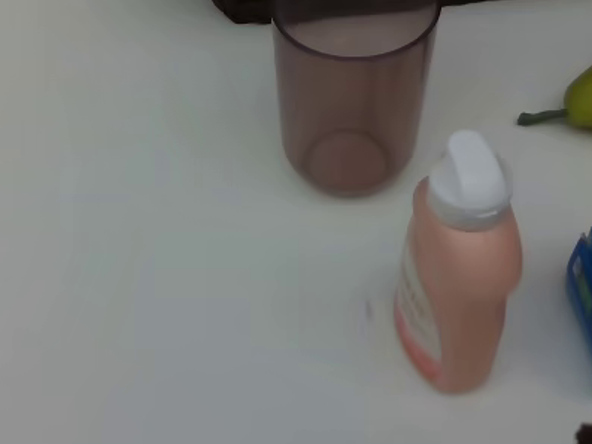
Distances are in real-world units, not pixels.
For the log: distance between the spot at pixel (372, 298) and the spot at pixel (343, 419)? 4.8 centimeters
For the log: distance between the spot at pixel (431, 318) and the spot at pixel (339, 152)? 8.0 centimeters
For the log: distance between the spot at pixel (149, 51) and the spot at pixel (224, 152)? 6.9 centimeters
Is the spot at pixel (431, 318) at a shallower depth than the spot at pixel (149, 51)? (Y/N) Y
